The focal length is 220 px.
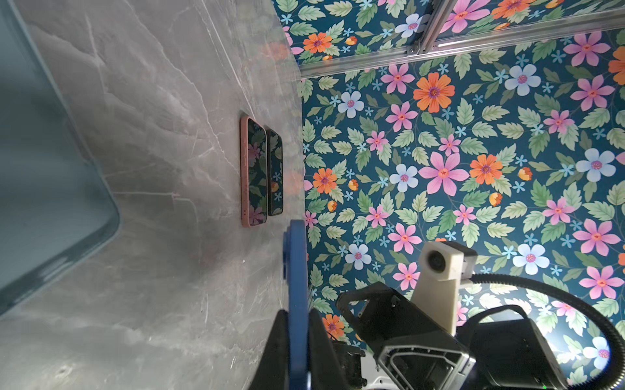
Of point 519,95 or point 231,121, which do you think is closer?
point 231,121

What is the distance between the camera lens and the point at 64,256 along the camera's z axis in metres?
0.115

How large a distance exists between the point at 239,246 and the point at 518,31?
0.936 m

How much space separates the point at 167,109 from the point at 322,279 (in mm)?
736

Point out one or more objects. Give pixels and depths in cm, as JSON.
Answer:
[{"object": "pink case", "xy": [253, 172], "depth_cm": 31.8}, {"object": "light blue phone case", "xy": [50, 185], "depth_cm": 11.0}, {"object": "dark phone", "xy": [274, 172], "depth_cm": 40.9}]

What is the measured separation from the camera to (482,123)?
67.0 centimetres

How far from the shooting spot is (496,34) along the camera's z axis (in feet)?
2.090

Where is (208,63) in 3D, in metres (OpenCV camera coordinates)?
(-0.101, -0.139, 0.241)

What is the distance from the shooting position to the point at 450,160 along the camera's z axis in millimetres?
691

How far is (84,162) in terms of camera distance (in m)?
0.125

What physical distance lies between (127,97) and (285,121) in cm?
40.5

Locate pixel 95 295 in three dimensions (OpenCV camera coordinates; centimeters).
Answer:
(-12.0, 5.4, 12.8)

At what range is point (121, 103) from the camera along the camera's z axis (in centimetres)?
14.6

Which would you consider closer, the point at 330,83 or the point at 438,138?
the point at 438,138

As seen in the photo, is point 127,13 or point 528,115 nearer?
point 127,13

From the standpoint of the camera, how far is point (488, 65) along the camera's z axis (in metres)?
0.663

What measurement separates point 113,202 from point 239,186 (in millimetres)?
166

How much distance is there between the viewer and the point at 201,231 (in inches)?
8.72
